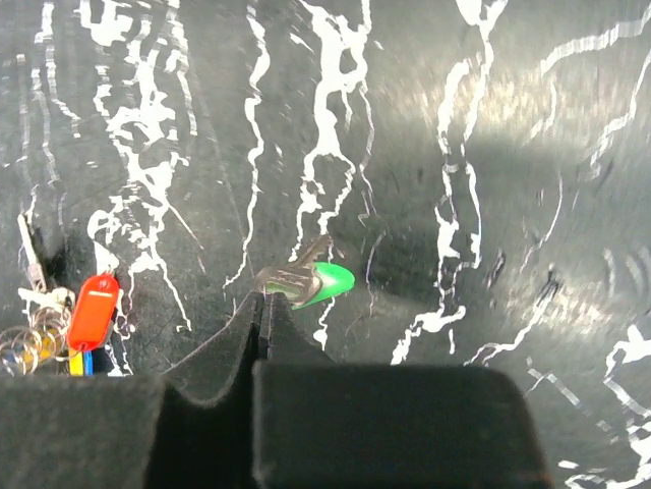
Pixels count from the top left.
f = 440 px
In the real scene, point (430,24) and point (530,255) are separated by 104 mm, point to point.
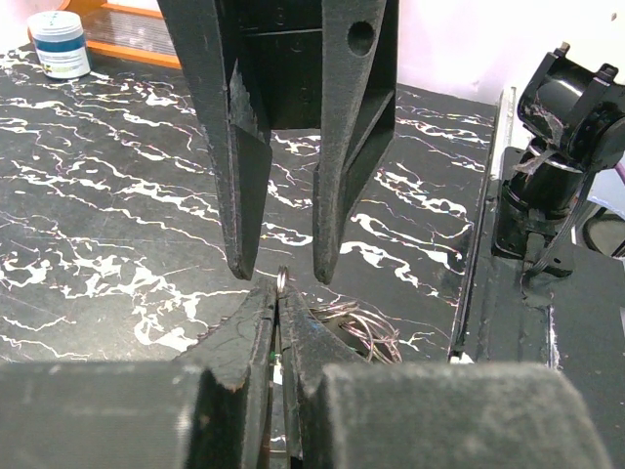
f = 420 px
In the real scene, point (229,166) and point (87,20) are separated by 695 mm, point to point.
